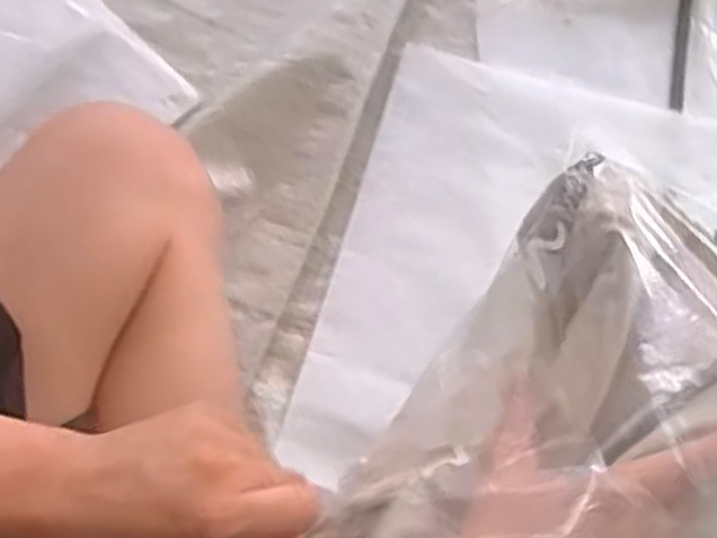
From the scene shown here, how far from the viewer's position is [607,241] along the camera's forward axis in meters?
0.457

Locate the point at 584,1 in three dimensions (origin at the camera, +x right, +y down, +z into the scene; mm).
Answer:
(205, -241, 766)

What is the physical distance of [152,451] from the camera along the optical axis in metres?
0.441

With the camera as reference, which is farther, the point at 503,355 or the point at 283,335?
the point at 283,335

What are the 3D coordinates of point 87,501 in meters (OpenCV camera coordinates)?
(-0.131, 0.114, 0.428)

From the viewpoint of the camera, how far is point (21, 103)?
74.0cm

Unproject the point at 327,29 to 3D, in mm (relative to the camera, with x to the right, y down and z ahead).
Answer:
(-23, -197, 721)

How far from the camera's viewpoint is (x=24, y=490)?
1.407ft

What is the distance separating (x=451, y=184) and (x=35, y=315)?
1.124ft

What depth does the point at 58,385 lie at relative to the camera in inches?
20.53

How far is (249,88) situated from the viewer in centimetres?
70.3

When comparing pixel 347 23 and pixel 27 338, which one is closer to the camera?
pixel 27 338

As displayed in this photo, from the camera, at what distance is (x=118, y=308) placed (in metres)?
0.534

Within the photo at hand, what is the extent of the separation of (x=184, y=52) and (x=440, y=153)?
23.7cm

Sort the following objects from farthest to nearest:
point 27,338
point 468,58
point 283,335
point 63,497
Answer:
point 468,58
point 283,335
point 27,338
point 63,497

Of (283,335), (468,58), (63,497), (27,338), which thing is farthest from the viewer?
(468,58)

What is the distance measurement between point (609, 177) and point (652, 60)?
0.323 meters

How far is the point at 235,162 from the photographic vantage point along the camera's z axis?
70.2cm

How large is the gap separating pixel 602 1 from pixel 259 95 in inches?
12.70

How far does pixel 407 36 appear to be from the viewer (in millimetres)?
772

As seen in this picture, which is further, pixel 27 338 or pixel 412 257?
pixel 412 257

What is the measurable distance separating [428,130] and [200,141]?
18.8cm

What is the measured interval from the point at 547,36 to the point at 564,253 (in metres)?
0.350
